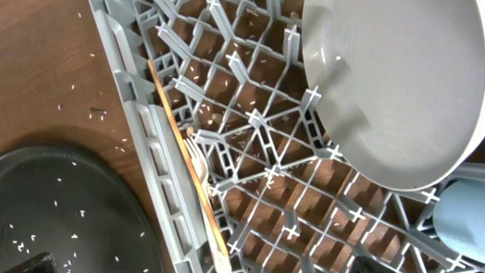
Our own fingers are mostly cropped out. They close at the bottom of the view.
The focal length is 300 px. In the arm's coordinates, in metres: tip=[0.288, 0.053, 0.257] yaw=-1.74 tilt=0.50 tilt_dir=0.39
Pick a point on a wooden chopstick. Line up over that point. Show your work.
Wooden chopstick: pixel (203, 197)
Where the gripper would land: (262, 188)
Gap right in the image ≈ -0.061 m
Gap up in the image ≈ -0.009 m
Image right, in the arm's axes = (cos(yaw), sin(yaw)) = (cos(-1.74), sin(-1.74)) = (-0.168, -0.986)
Image up, in the arm's axes = (-sin(yaw), cos(yaw)) = (0.986, -0.168)
Move = gap right * image right + gap up * image up = -0.061 * (-0.168, -0.986) + (-0.009) * (0.986, -0.168) = (0.001, 0.062) m
New position = tip + move = (0.288, 0.053) + (0.001, 0.062) = (0.289, 0.115) m
Length of the move = sqrt(0.001^2 + 0.062^2) = 0.062 m
Already lined up (within 0.02 m)? 0.062 >= 0.02, so no
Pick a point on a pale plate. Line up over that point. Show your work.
Pale plate: pixel (400, 50)
Where the gripper would land: (262, 188)
Gap right in the image ≈ 0.101 m
Gap up in the image ≈ 0.110 m
Image right, in the arm's axes = (cos(yaw), sin(yaw)) = (cos(-1.74), sin(-1.74)) = (-0.168, -0.986)
Image up, in the arm's axes = (-sin(yaw), cos(yaw)) = (0.986, -0.168)
Move = gap right * image right + gap up * image up = 0.101 * (-0.168, -0.986) + 0.110 * (0.986, -0.168) = (0.091, -0.118) m
New position = tip + move = (0.288, 0.053) + (0.091, -0.118) = (0.379, -0.065) m
Length of the move = sqrt(0.091^2 + (-0.118)^2) = 0.149 m
Already lined up (within 0.02 m)? 0.149 >= 0.02, so no
